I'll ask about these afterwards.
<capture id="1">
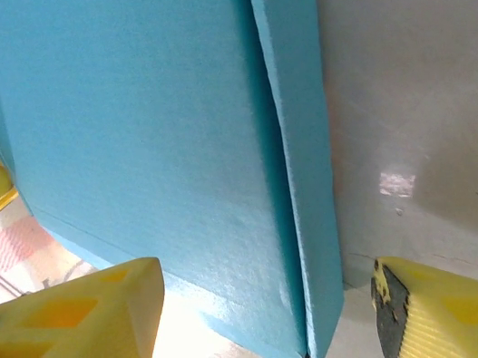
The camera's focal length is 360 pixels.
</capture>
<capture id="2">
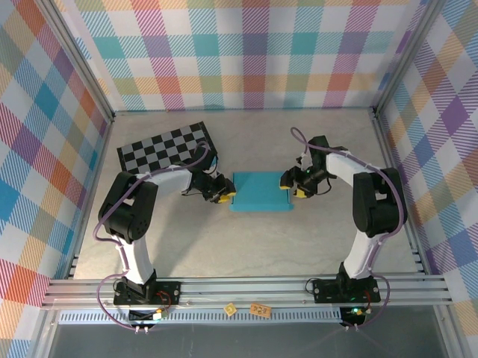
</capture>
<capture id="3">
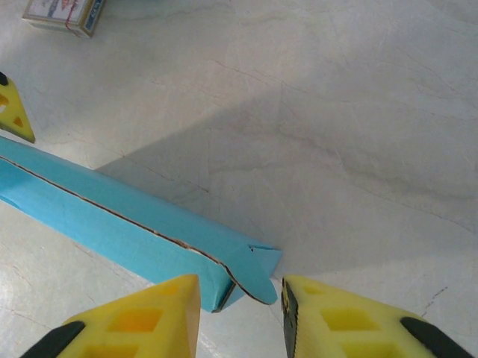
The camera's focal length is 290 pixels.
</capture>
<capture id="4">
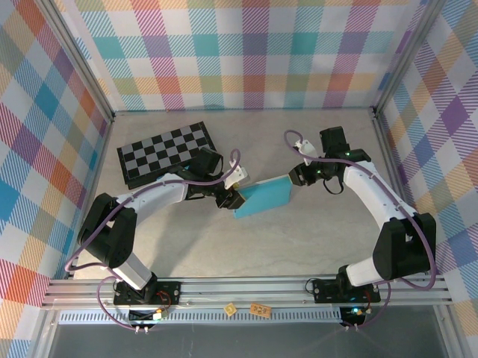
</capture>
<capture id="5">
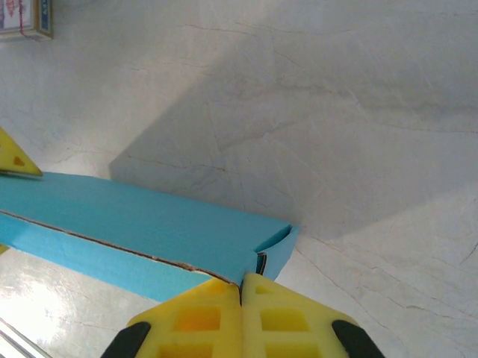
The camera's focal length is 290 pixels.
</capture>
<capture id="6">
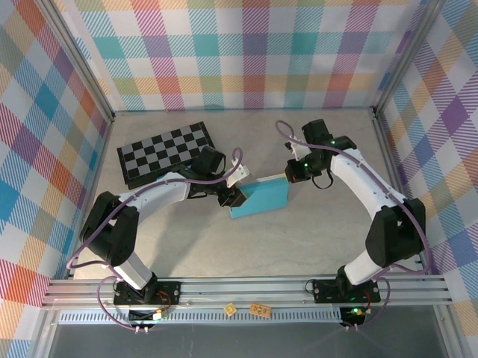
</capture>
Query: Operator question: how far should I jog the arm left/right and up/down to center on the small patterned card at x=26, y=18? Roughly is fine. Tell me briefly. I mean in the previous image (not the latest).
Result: Correction is 204 mm left and 89 mm up.
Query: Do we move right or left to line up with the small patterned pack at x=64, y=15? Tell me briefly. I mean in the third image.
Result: Easy: left.
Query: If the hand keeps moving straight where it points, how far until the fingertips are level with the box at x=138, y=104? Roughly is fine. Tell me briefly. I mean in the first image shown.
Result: 50 mm.
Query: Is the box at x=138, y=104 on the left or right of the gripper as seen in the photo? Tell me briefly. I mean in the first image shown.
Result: Pretty sure it's left.
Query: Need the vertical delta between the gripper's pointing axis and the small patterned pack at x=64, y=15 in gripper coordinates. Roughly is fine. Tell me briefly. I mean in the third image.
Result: Moving 94 mm up aligns it.
